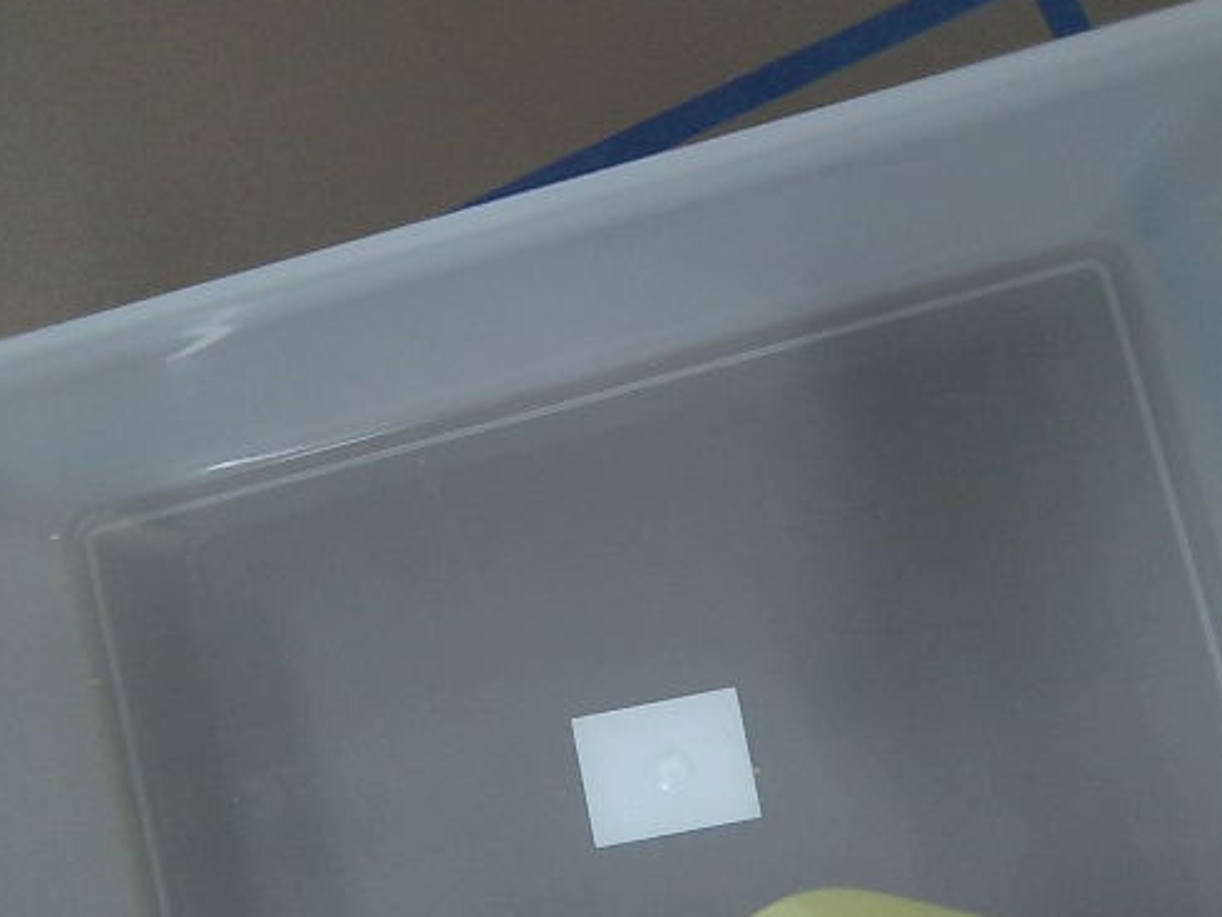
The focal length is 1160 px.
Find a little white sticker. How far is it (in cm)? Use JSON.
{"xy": [664, 766], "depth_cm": 30.8}
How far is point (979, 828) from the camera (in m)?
0.299
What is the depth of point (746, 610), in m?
0.308
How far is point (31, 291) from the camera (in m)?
0.335
